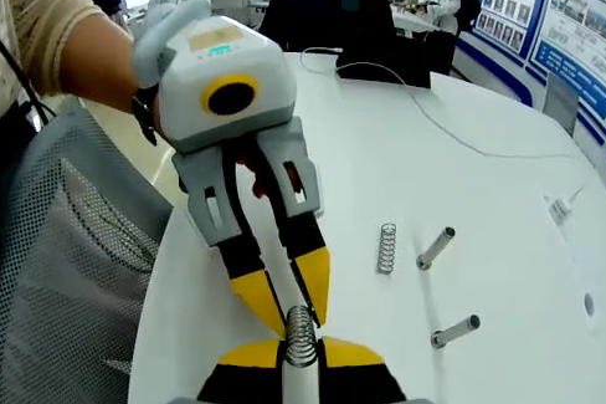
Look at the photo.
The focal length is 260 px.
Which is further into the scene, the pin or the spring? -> the pin
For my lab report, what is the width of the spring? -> 0.016 meters
